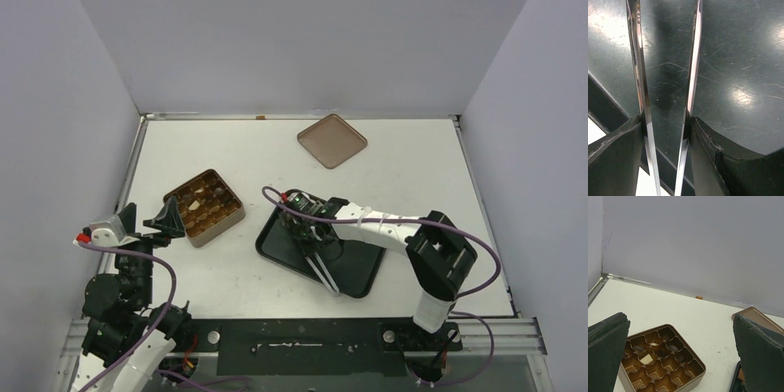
(1) In this image, how far are the gripper's fingertips from the black tray at column 763, row 90?
Solution: Approx. 9.3 cm.
